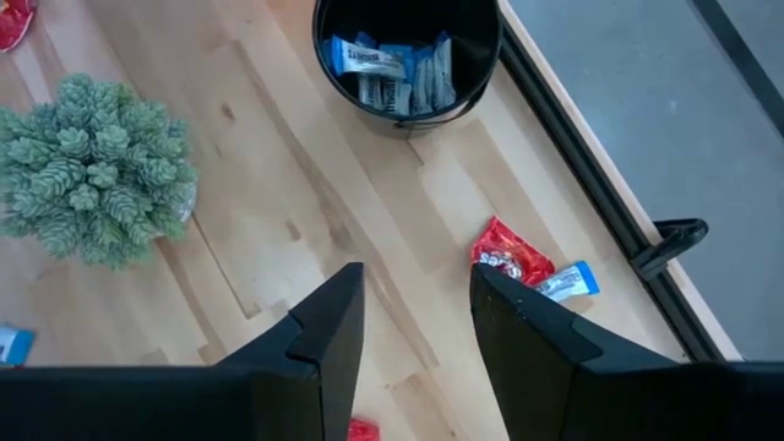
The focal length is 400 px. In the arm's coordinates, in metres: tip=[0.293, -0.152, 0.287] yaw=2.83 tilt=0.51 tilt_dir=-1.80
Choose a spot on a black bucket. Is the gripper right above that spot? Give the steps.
Black bucket: at (404, 22)
Where the gripper would land: (414, 281)
Error right in the image ≈ -0.008 m
Error up in the image ≈ 0.255 m
Image right, in the arm's axes = (cos(yaw), sin(yaw)) = (cos(2.83), sin(2.83)) = (-0.952, 0.307)
Image up, in the arm's axes = (-sin(yaw), cos(yaw)) = (-0.307, -0.952)
Move = error right × image right + error up × image up = -0.008 × (-0.952, 0.307) + 0.255 × (-0.307, -0.952) = (-0.071, -0.245) m
New position = tip + move = (0.293, -0.152) + (-0.071, -0.245) = (0.222, -0.397) m
Length of the move = √((-0.071)² + (-0.245)²) = 0.255 m
Lined up (within 0.02 m)? 0.255 ≥ 0.02, so no
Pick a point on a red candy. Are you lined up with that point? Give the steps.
Red candy: at (502, 250)
Where the gripper would land: (414, 281)
Error right in the image ≈ 0.086 m
Error up in the image ≈ 0.031 m
Image right, in the arm's axes = (cos(yaw), sin(yaw)) = (cos(2.83), sin(2.83)) = (-0.952, 0.307)
Image up, in the arm's axes = (-sin(yaw), cos(yaw)) = (-0.307, -0.952)
Move = error right × image right + error up × image up = 0.086 × (-0.952, 0.307) + 0.031 × (-0.307, -0.952) = (-0.091, -0.003) m
New position = tip + move = (0.293, -0.152) + (-0.091, -0.003) = (0.202, -0.155) m
Length of the move = √((-0.091)² + (-0.003)²) = 0.091 m
Lined up (within 0.02 m)? 0.091 ≥ 0.02, so no
